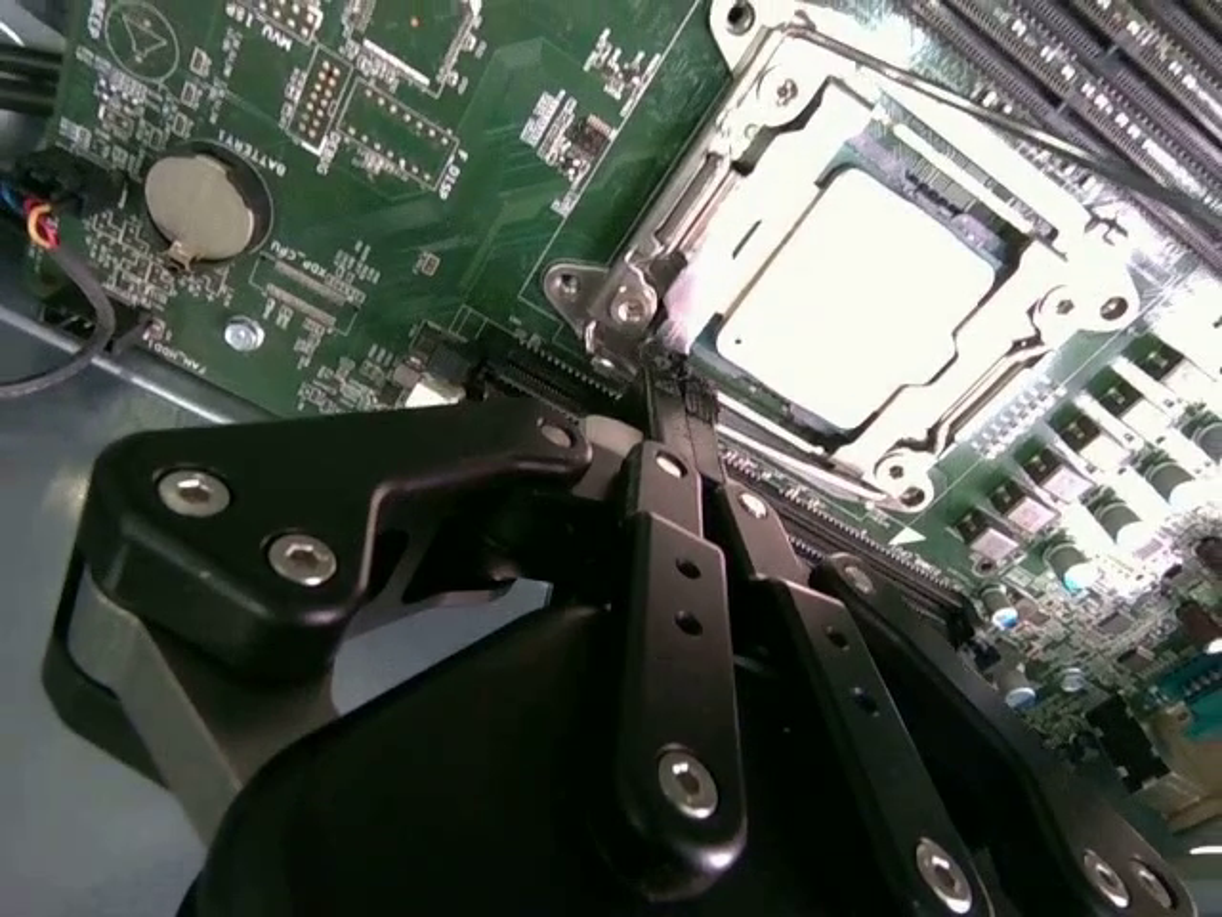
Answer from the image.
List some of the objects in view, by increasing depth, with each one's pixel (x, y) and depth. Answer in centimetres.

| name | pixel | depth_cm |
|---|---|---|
| silver screw | [949, 883] | 6.3 |
| silver screw | [684, 780] | 6.3 |
| silver screw | [306, 560] | 7.1 |
| silver screw | [197, 493] | 7.2 |
| silver screw | [1098, 872] | 7.6 |
| silver screw | [1148, 879] | 7.8 |
| black memory slot | [972, 42] | 12.3 |
| black cable | [71, 264] | 13.5 |
| silver screw | [241, 333] | 15.8 |
| cylindrical capacitor | [1207, 438] | 16.4 |
| cylindrical capacitor | [1179, 488] | 16.4 |
| cylindrical capacitor | [1121, 524] | 17.2 |
| cylindrical capacitor | [1068, 562] | 17.9 |
| cylindrical capacitor | [1203, 631] | 18.7 |
| cylindrical capacitor | [995, 600] | 18.8 |
| cylindrical capacitor | [1011, 682] | 20.3 |

